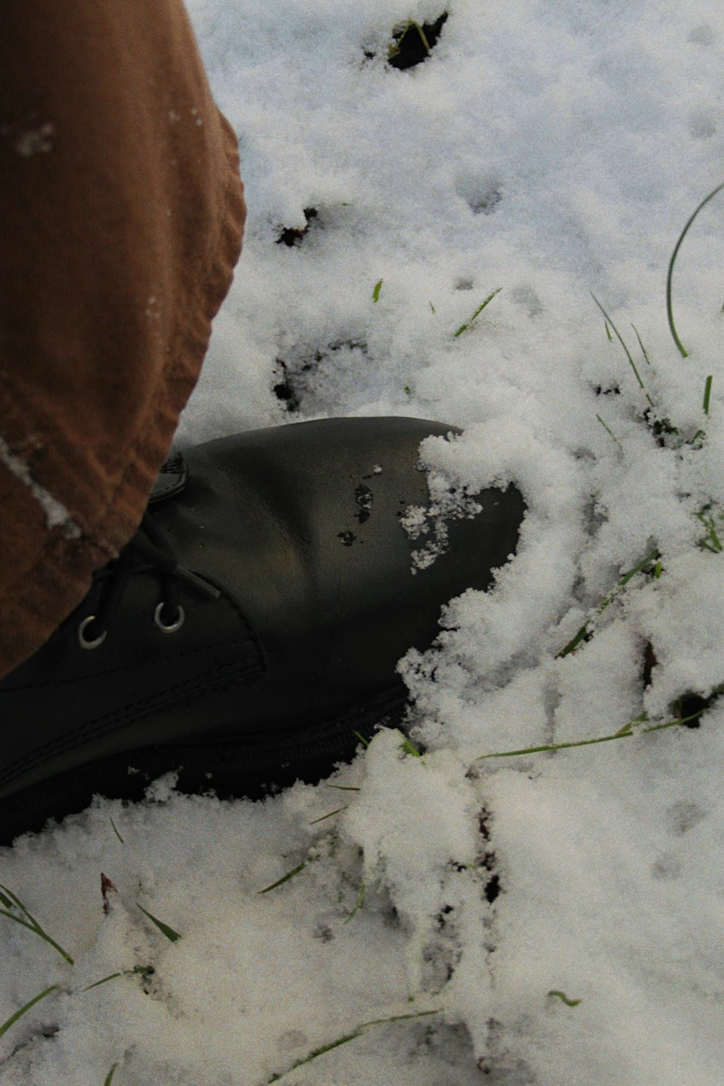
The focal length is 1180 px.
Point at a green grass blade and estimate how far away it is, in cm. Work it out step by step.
Position in the image: (597, 740)
Endpoints: (476, 759), (699, 716)
Size in the image = √((699 - 476)² + (759 - 716)²) = 227 px
Actual size ≈ 5.6 cm
Distance = focal length × actual size / size in the image = 1180 × 5.6 / 227 = 29.1 cm
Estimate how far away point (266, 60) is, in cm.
39.0
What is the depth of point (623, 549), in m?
0.310
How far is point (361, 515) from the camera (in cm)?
29.8
